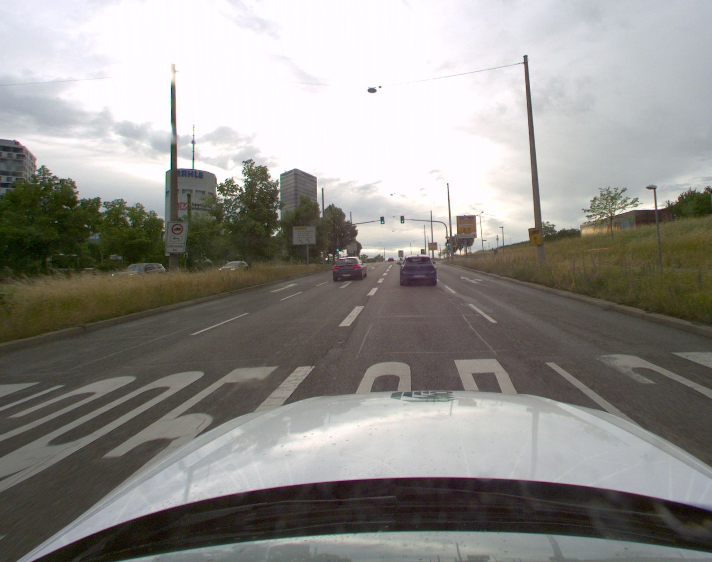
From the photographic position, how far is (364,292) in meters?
15.5

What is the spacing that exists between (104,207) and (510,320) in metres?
50.9

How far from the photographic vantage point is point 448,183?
56333 mm

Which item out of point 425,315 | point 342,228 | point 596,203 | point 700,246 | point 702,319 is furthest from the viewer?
point 342,228

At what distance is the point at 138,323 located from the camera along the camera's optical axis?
38.4 ft

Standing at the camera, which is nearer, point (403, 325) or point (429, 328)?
point (429, 328)

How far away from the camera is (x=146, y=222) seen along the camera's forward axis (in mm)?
48266

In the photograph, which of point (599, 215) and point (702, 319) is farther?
point (599, 215)

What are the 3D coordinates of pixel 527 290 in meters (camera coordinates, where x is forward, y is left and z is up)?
(13.14, -6.31, -0.38)

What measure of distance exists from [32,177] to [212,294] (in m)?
31.1

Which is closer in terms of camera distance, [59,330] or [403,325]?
[403,325]

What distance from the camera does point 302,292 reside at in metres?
17.3

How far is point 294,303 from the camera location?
13348 millimetres

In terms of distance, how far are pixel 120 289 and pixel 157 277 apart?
265 centimetres

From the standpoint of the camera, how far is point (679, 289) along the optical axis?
307 inches

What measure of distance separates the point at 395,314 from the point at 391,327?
175cm

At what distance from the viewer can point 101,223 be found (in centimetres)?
4070

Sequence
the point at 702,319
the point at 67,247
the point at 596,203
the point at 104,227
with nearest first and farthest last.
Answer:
1. the point at 702,319
2. the point at 596,203
3. the point at 67,247
4. the point at 104,227

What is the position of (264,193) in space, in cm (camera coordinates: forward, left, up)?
(2777, 623, 615)

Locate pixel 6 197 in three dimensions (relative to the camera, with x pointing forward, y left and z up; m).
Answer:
(37.19, 29.21, 7.24)

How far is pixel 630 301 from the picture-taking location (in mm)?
8426

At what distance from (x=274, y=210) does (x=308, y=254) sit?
52.4 ft

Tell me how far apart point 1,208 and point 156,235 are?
14.6 metres
